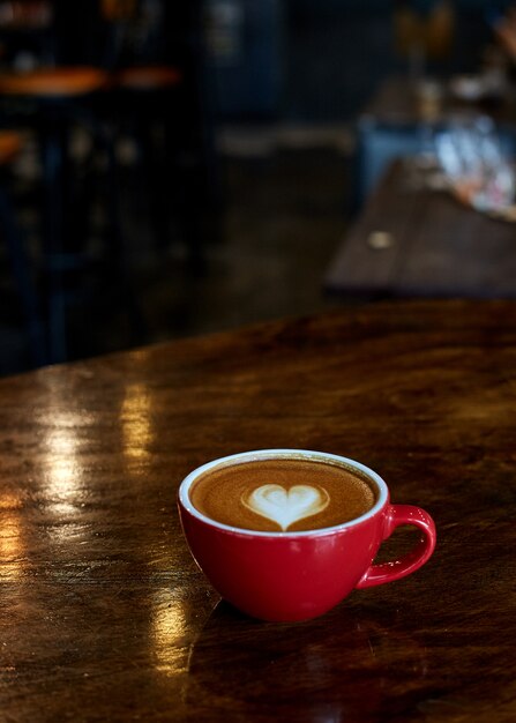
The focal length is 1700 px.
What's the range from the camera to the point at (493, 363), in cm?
around 122.2 centimetres
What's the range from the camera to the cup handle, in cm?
around 83.4 centimetres
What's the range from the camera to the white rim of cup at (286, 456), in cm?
around 86.6 centimetres
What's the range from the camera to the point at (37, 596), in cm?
around 85.1 centimetres
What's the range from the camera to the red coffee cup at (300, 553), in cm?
around 78.3 centimetres
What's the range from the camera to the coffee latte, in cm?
around 82.3 centimetres
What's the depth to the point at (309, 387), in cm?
around 116.9 centimetres
